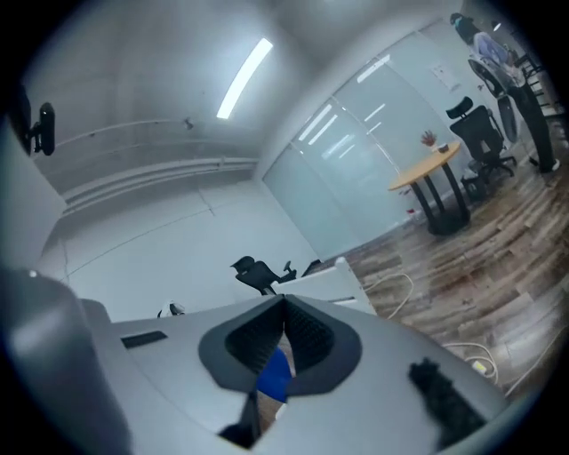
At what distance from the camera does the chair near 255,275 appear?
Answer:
160 cm.
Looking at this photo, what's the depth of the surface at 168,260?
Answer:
145 cm.
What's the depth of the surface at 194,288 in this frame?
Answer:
151 cm.
